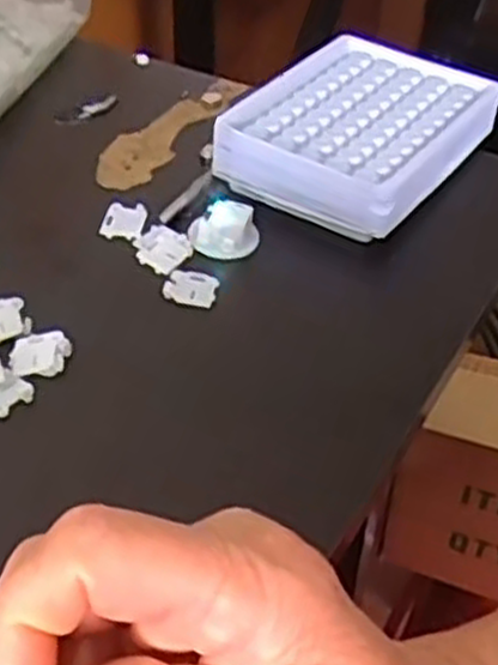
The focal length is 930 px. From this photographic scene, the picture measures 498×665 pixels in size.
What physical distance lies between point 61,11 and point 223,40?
2.799 feet

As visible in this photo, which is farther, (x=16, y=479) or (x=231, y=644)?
(x=16, y=479)

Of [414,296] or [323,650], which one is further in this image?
[414,296]

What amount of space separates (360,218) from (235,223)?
58 mm

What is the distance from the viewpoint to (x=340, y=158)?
0.44 meters

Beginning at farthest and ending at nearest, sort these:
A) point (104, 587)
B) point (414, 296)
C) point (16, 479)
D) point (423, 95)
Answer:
point (423, 95)
point (414, 296)
point (16, 479)
point (104, 587)

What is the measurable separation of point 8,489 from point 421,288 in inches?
8.13

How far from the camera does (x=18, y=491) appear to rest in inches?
14.07

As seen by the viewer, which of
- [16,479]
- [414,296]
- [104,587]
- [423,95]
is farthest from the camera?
[423,95]

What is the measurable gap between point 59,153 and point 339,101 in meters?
0.15

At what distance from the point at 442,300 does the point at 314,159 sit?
8.8 cm

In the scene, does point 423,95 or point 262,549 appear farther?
point 423,95

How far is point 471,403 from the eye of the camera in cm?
59.7

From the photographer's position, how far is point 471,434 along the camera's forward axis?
56.9 centimetres

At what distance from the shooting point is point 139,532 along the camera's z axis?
0.666 ft

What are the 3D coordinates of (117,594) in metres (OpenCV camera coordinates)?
(-0.028, 0.056, 0.197)

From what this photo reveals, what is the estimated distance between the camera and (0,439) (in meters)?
0.36

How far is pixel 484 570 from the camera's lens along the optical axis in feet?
2.10

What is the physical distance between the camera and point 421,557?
66.1 centimetres

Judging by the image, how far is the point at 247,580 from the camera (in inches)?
7.95

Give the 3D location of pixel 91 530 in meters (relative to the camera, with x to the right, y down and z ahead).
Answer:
(-0.034, 0.043, 0.200)

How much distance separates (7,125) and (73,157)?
6.3cm

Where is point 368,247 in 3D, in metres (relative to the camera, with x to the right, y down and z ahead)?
(0.057, -0.040, 0.447)
